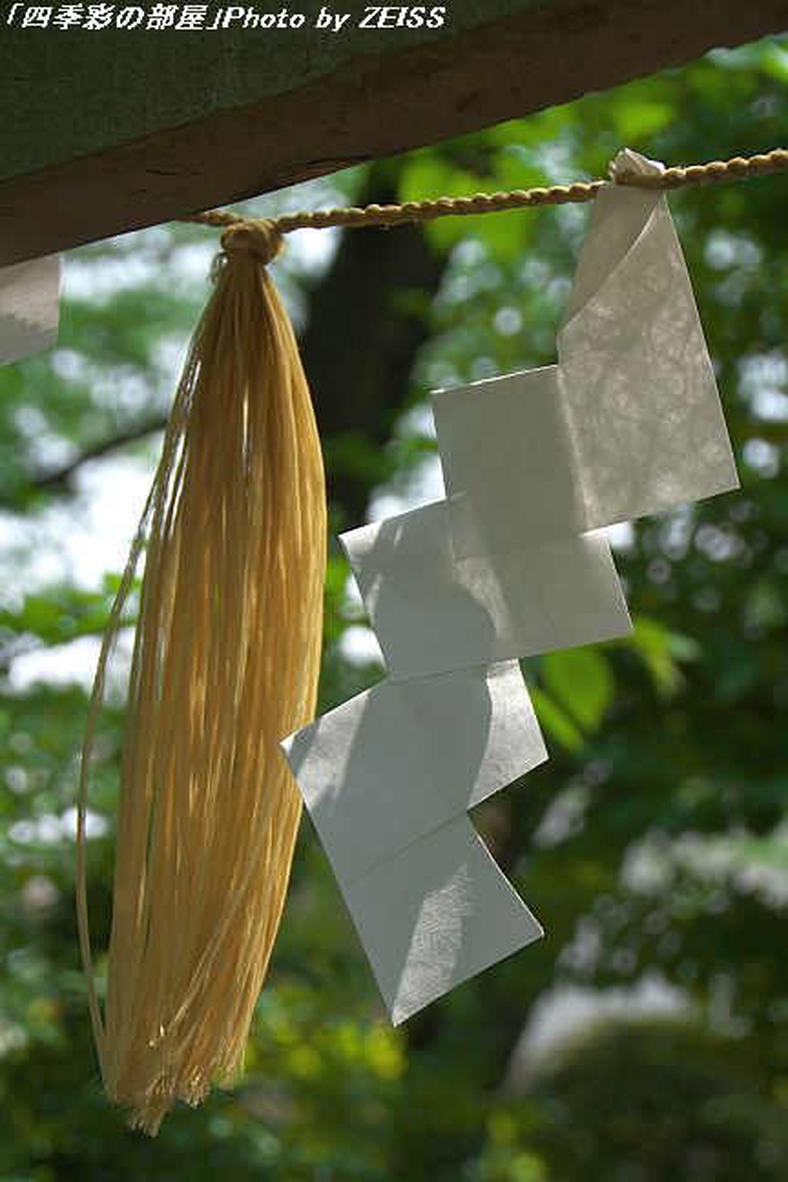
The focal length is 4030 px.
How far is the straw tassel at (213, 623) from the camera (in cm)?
144.4
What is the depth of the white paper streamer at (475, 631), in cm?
138.7
